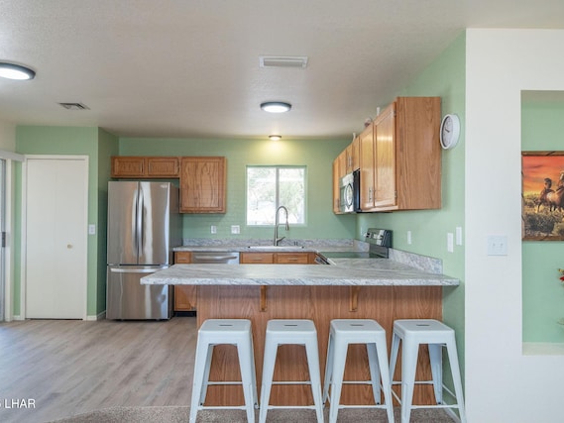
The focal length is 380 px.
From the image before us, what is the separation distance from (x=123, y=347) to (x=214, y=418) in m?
1.73

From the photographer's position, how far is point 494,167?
7.30 feet

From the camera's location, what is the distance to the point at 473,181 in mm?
2220

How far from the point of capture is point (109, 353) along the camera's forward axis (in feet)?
11.6

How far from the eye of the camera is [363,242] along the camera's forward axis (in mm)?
4865

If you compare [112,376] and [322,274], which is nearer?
[322,274]

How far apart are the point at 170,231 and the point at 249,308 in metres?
2.64

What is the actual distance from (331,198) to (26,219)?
13.0ft

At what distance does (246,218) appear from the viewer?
5492mm

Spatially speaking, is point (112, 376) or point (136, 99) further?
point (136, 99)

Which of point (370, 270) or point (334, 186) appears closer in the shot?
point (370, 270)

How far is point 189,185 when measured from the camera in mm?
5198

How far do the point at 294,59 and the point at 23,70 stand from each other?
207 centimetres

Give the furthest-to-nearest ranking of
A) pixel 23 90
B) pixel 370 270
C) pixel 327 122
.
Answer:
pixel 327 122 > pixel 23 90 > pixel 370 270

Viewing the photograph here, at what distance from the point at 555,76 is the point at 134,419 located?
129 inches

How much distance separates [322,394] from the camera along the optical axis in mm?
2438

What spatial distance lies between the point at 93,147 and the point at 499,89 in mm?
4390

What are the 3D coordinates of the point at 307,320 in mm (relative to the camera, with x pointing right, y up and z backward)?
(161, -680, -2377)

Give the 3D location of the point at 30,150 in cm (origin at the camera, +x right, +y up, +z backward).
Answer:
(-310, 76, -468)

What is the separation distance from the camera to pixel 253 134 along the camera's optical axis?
5105 millimetres

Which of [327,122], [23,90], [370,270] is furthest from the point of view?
[327,122]

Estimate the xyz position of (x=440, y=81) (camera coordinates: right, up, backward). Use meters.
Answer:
(1.08, 0.88, -2.59)

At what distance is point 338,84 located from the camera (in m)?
3.22
